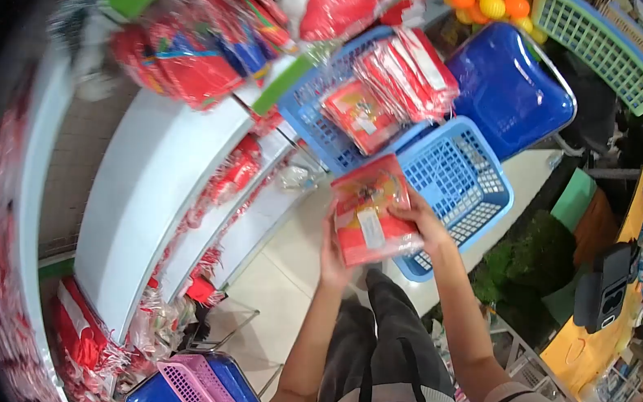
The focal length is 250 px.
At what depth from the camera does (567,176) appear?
3.029ft

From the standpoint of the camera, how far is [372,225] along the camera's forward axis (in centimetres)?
39.9

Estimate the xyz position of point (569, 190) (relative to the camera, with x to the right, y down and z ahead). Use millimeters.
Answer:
(1352, -95, 875)

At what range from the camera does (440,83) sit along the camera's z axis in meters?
0.529

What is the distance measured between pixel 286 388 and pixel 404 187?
16.02 inches

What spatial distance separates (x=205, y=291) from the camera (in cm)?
128.5

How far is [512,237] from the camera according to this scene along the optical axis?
3.370 ft

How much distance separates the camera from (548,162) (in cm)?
101.2

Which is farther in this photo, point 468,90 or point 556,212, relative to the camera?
point 556,212

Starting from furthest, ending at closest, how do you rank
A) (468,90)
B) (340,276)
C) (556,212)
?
(556,212)
(468,90)
(340,276)

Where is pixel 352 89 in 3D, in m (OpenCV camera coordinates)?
(0.083, -0.330, 0.690)

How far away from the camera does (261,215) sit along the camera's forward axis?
1.145 m

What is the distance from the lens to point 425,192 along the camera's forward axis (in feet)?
2.417

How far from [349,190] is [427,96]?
336 mm

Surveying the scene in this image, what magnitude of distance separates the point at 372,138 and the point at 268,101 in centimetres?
35.9

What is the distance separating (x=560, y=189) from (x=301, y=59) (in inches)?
57.99

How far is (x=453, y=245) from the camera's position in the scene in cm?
37.1

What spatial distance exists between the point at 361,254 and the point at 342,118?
0.449 metres

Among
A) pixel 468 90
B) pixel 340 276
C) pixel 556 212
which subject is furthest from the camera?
pixel 556 212

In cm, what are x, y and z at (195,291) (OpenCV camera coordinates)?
(-73.4, 48.9, 123.5)

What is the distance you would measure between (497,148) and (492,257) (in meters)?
0.724
